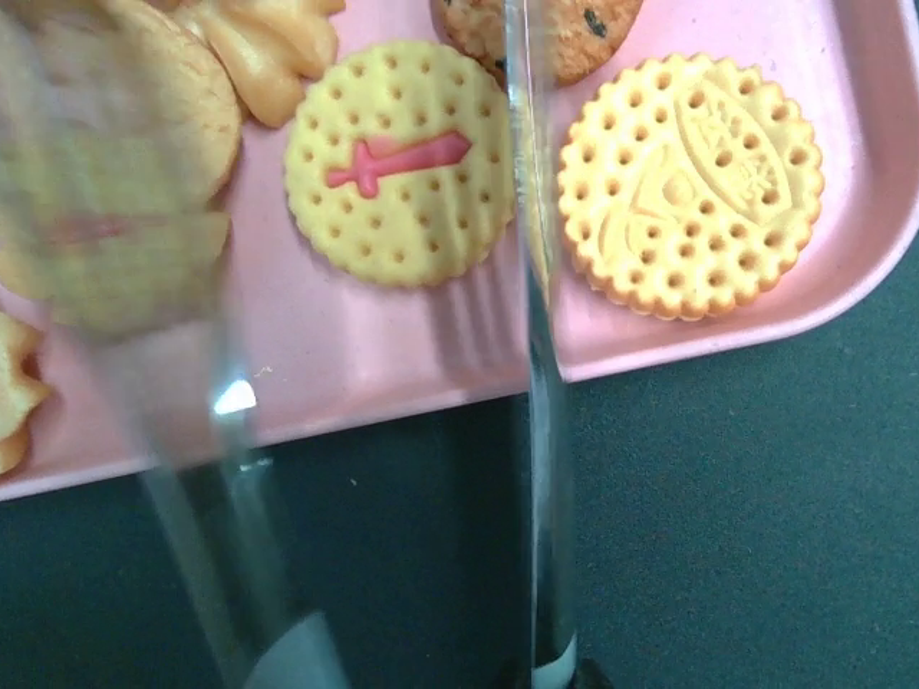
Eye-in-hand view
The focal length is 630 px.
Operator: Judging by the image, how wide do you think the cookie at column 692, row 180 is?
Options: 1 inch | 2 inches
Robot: 2 inches
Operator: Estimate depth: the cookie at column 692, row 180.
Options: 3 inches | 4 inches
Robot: 4 inches
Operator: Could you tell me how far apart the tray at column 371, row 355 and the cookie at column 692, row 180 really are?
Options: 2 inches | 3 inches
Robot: 3 inches
